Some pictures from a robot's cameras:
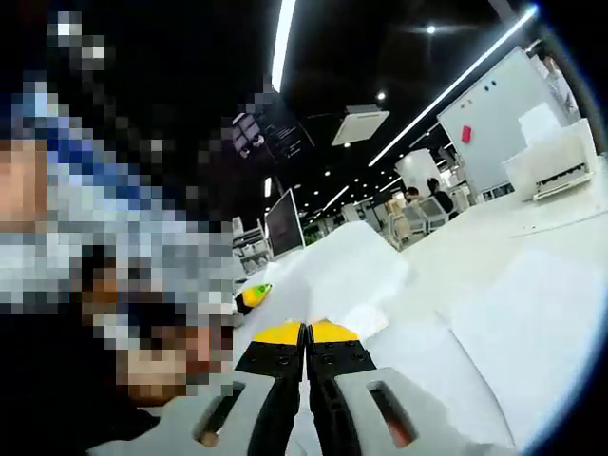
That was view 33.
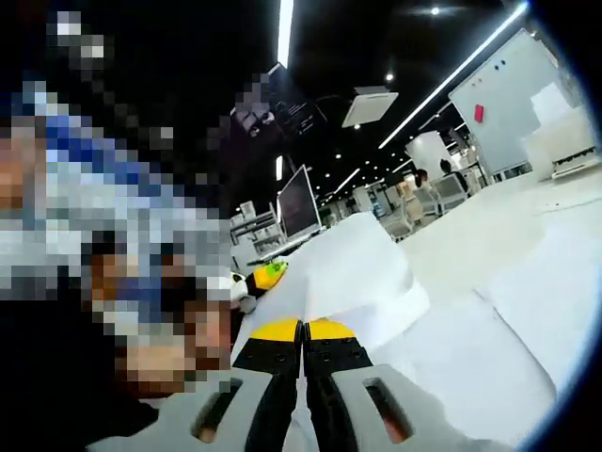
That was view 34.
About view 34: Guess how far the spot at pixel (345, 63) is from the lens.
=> about 1961 mm
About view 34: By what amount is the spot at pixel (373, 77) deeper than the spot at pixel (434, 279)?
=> about 2051 mm
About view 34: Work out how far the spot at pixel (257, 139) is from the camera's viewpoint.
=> about 805 mm
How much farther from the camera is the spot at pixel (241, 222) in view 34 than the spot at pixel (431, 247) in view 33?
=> 4135 mm
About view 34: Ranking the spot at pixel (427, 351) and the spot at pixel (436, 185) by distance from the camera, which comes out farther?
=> the spot at pixel (436, 185)
